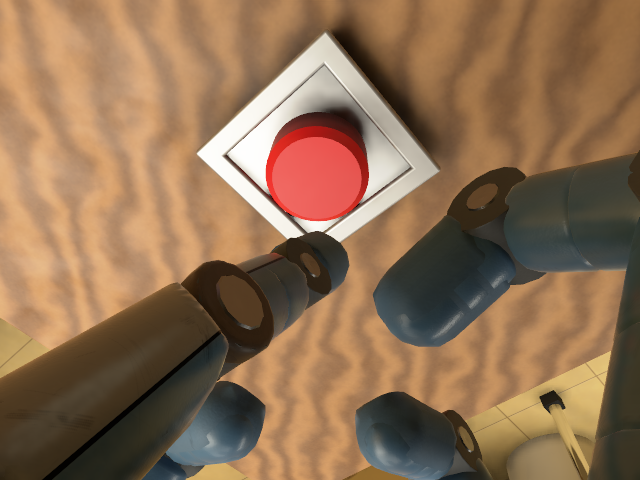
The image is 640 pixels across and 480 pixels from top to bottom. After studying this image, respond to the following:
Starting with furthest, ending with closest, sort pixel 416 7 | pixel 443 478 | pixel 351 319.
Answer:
pixel 351 319 > pixel 416 7 > pixel 443 478

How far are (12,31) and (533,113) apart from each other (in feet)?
0.89

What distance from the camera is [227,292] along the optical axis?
9.9 centimetres

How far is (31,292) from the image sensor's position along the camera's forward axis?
0.34m

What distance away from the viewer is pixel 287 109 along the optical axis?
0.820 feet

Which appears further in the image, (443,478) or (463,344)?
(463,344)

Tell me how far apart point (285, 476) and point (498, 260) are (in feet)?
1.32

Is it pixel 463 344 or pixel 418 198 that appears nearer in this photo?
pixel 418 198

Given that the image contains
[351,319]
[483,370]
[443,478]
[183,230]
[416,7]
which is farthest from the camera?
[483,370]

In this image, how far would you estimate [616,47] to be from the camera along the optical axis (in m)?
0.24

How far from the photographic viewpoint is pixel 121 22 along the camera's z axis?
0.800 ft

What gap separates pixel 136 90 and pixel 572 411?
1.70m

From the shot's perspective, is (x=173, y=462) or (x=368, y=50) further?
(x=368, y=50)

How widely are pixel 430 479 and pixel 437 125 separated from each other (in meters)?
0.18

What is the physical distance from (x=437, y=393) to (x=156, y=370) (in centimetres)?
34.0

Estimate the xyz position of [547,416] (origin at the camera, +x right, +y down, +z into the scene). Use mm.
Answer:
(733, 569, 1577)

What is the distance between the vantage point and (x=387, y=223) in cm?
29.9

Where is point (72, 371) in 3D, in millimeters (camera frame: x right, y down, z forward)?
(-33, 18, 65)

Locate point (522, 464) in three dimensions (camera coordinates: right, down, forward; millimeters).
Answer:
(665, 737, 1606)

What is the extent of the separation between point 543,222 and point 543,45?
0.616 ft

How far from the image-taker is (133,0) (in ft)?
0.78

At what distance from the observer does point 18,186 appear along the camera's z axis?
295 mm

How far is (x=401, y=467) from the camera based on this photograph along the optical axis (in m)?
0.13
